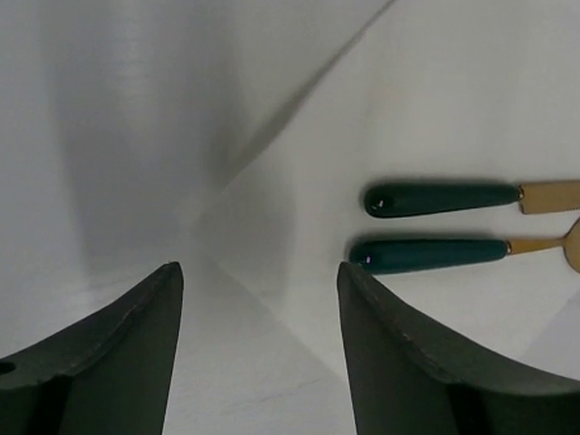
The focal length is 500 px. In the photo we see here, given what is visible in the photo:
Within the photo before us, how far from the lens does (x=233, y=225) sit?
0.185 meters

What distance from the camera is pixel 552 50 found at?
23.2 centimetres

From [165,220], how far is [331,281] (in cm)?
7.7

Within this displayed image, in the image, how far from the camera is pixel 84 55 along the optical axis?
0.147m

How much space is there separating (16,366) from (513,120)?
22.5 centimetres

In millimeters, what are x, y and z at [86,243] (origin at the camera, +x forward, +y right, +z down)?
(164, -68, 9)

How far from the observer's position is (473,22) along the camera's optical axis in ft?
0.681

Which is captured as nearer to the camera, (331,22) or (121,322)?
(121,322)

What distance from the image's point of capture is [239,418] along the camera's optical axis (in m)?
0.214

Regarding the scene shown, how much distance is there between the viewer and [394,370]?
9.0 centimetres

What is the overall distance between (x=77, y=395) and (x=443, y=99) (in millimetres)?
187

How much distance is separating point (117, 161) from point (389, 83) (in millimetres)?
107

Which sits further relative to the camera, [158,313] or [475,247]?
[475,247]

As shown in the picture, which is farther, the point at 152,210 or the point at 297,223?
the point at 297,223

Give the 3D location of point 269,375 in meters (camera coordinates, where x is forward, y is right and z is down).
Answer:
(0.214, -0.009, 0.067)

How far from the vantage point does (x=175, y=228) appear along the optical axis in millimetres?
176

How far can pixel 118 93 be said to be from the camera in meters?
0.155

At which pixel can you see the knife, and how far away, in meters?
(493,196), 0.235 meters
